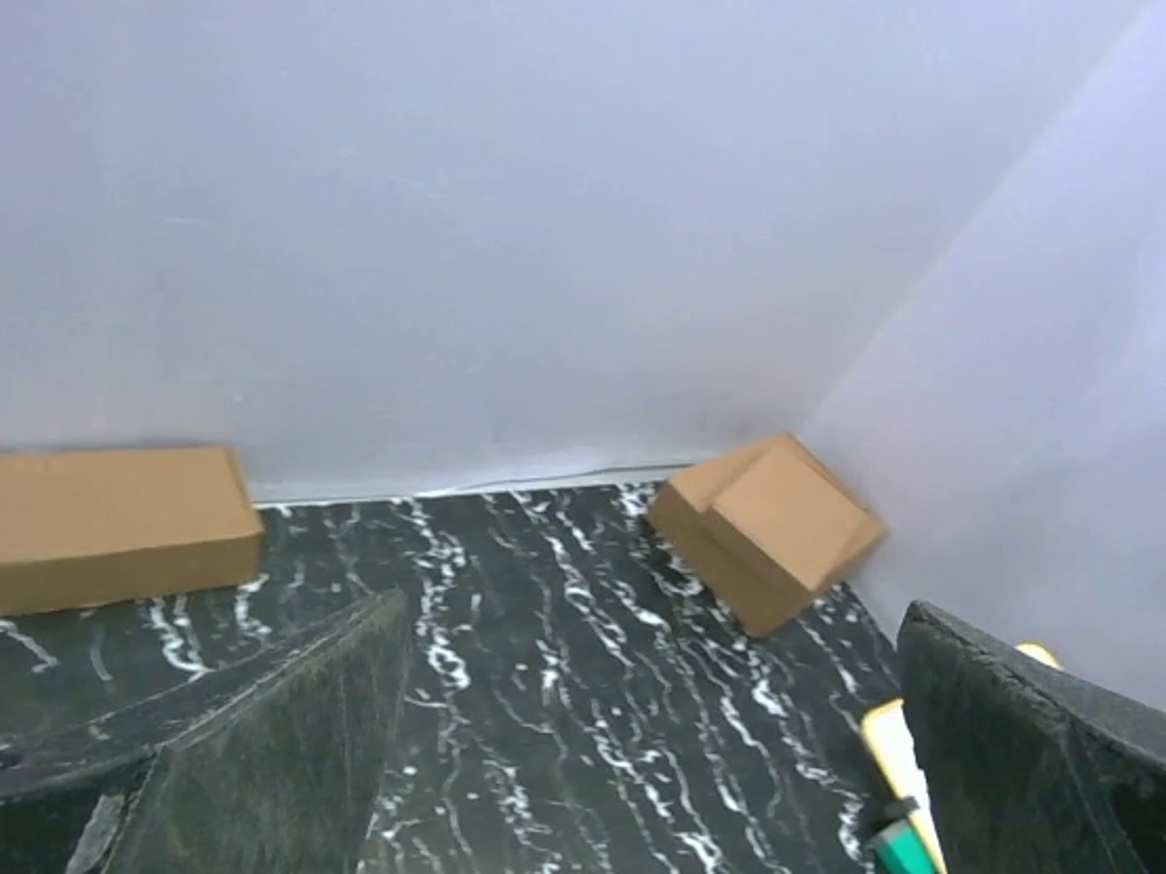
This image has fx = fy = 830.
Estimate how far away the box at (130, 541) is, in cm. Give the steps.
True span ~ 10.6 cm
Edge pixels: (127, 452), (132, 597)
Apparent span = sqrt((132 - 127)**2 + (597 - 452)**2) = 145 px
Distance from the camera = focal length * true span / apparent span = 830 * 10.6 / 145 = 60.7 cm
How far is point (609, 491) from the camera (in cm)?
91.4
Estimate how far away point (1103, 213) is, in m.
0.824
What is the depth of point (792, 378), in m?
1.022
